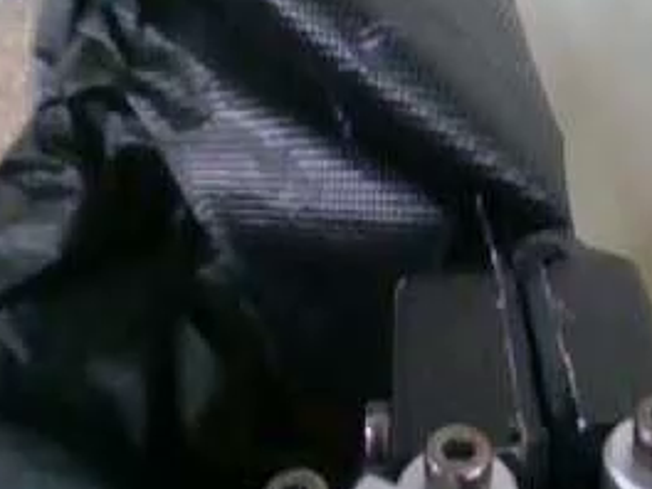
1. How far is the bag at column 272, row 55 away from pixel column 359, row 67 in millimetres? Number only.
17
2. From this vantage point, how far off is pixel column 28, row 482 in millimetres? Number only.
156
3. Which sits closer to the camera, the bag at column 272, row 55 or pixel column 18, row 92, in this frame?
bag at column 272, row 55
